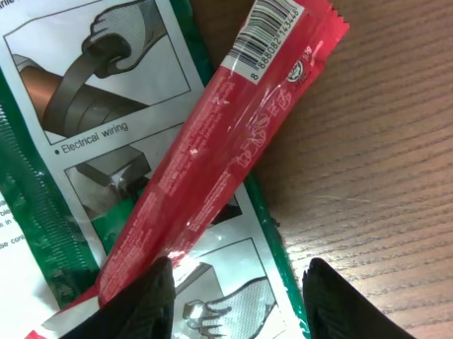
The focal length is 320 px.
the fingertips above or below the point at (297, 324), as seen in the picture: above
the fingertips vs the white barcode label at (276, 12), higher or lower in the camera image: lower
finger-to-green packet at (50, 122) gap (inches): 3
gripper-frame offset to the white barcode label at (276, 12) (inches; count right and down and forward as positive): (+1, -3, +1)
